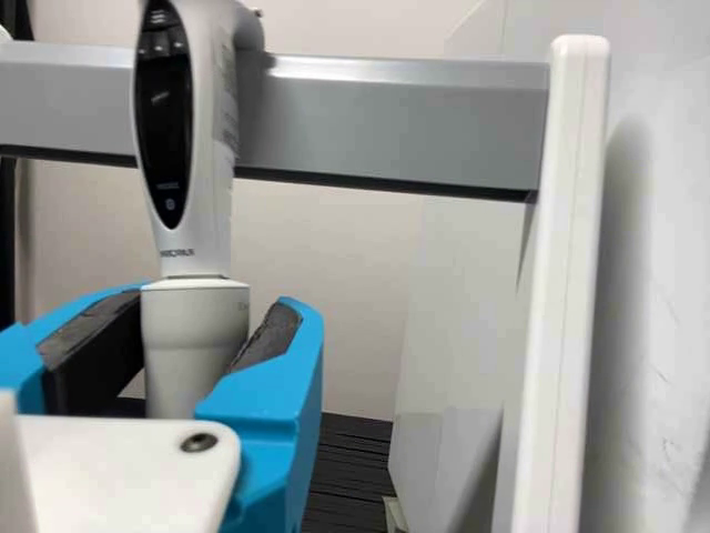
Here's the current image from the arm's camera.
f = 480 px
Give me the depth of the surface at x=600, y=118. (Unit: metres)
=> Its depth is about 0.169 m.
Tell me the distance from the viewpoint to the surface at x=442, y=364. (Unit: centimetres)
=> About 37.6 cm from the camera.
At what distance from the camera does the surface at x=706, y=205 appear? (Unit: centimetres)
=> I'd estimate 15.6 cm.
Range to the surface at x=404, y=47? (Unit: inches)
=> About 33.0 in.
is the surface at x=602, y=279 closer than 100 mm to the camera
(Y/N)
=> N.
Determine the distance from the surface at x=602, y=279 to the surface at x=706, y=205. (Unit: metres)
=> Straight line: 0.053 m.
